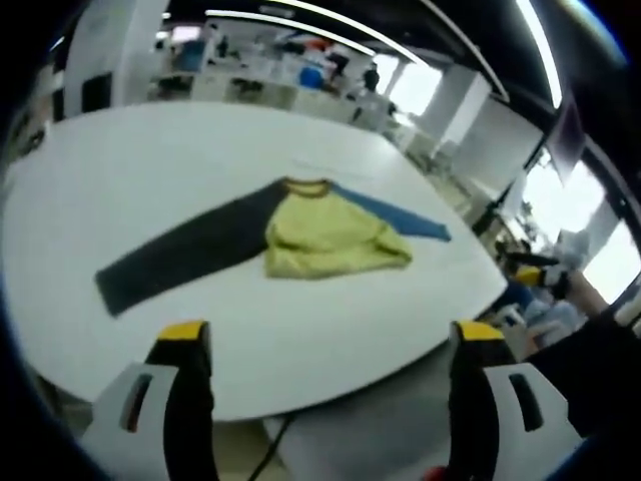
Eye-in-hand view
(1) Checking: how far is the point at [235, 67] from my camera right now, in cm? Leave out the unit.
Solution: 186.0
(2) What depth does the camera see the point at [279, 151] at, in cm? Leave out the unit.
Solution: 62.7
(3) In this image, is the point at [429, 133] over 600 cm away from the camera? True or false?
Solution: False
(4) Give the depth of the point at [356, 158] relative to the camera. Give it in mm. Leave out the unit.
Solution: 812
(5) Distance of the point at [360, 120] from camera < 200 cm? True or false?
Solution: False
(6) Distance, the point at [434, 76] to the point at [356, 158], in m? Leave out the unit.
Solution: 5.285
